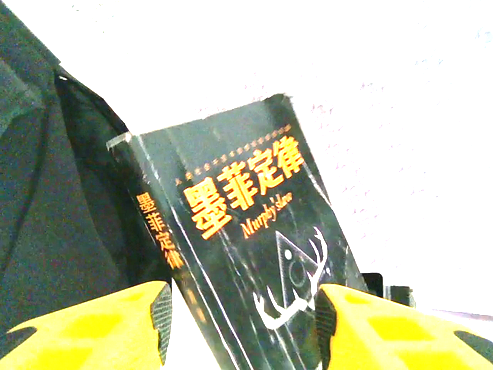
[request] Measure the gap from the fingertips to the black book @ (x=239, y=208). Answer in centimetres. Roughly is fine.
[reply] 8 centimeters
